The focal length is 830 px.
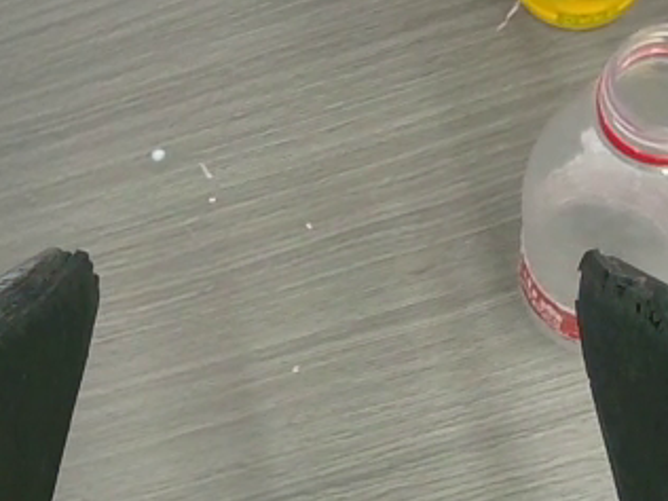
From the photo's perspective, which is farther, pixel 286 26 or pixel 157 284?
pixel 286 26

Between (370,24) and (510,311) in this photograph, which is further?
(370,24)

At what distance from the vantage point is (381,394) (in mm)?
397

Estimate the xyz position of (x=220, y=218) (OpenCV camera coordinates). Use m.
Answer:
(-0.059, -0.017, 0.438)

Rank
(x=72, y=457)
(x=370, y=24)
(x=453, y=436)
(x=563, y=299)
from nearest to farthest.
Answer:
(x=563, y=299) < (x=453, y=436) < (x=72, y=457) < (x=370, y=24)

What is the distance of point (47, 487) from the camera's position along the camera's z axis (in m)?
0.13

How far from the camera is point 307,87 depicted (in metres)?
0.45

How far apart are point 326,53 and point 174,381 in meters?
0.19

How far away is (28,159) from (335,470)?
0.800 ft

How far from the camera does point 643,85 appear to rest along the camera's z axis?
18.6 cm

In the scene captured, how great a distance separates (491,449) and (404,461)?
4.0 centimetres

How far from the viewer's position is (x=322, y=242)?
1.390 feet

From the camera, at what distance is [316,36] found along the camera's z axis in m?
0.46

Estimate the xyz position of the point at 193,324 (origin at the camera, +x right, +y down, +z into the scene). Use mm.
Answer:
(-70, 36, 425)

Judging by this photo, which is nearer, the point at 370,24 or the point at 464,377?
the point at 464,377

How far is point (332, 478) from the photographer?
391 millimetres

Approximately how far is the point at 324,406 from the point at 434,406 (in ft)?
0.17

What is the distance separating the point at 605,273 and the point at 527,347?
0.861 ft

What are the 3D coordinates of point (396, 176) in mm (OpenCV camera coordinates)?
(32, -38, 426)

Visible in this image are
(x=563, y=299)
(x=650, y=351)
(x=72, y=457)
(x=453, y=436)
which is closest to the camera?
(x=650, y=351)

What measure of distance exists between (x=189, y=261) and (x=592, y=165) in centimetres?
26.5

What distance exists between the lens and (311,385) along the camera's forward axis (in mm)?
404

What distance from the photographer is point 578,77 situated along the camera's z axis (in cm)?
42.1
